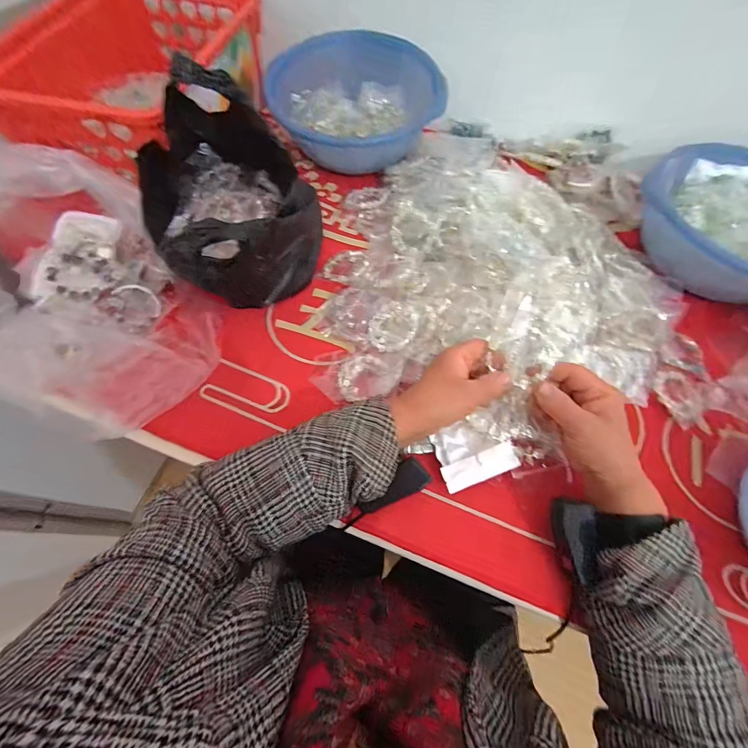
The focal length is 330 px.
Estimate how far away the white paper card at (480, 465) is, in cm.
33.4
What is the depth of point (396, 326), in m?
0.384
